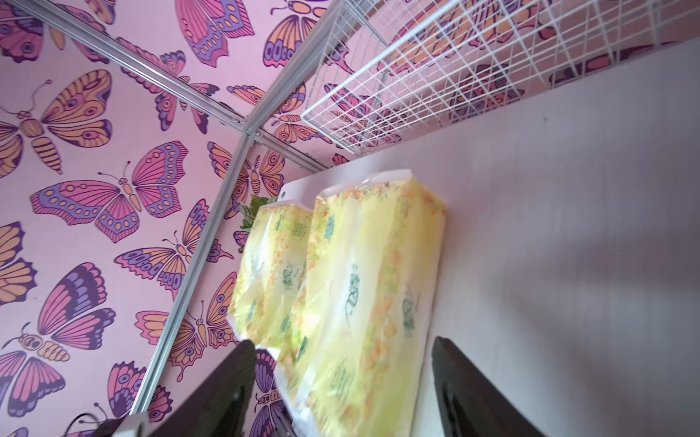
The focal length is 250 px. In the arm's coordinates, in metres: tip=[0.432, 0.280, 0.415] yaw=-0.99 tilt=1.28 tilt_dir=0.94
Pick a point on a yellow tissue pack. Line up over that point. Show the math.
Yellow tissue pack: at (364, 295)
Where the gripper would land: (375, 359)
Gap right in the image ≈ -0.002 m
Gap up in the image ≈ 0.025 m
Image right, in the arm's axes = (cos(yaw), sin(yaw)) = (cos(-0.99), sin(-0.99)) = (0.549, -0.836)
Image up, in the arm's axes = (-sin(yaw), cos(yaw)) = (0.836, 0.549)
Move = gap right · image right + gap up · image up = -0.002 · (0.549, -0.836) + 0.025 · (0.836, 0.549) = (0.020, 0.015) m
Goal = tip + move = (0.432, 0.280) + (0.020, 0.015) = (0.452, 0.295) m
Distance to move = √(0.020² + 0.015²) = 0.025 m
Lined up before the move (within 0.02 m)? 0.025 ≥ 0.02, so no
